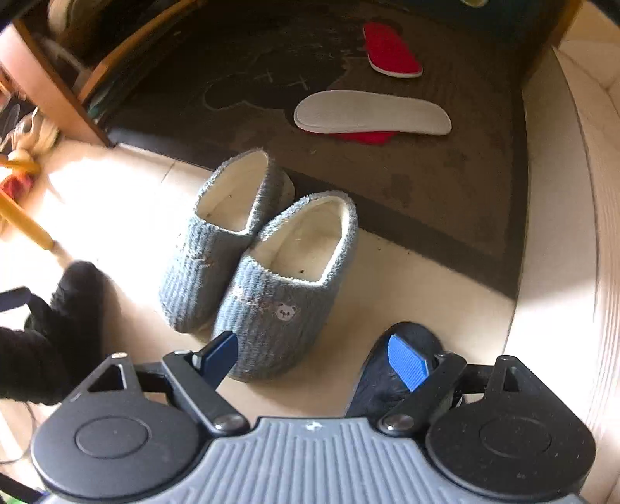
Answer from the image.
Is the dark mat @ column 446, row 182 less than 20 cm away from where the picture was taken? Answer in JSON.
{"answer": false}
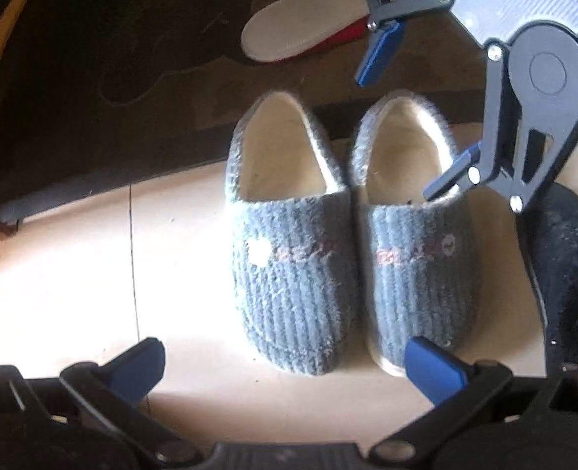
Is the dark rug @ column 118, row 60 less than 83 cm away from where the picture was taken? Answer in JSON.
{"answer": true}
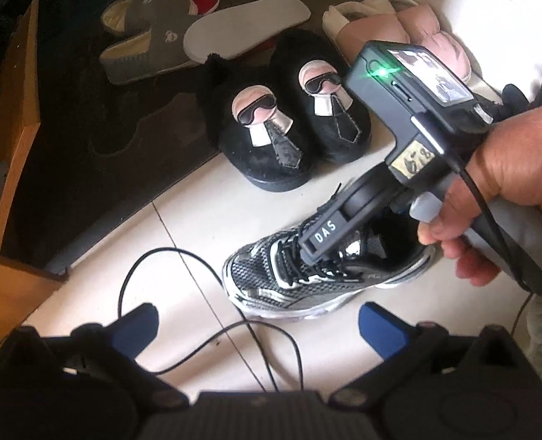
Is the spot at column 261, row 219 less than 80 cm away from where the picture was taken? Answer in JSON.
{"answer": true}
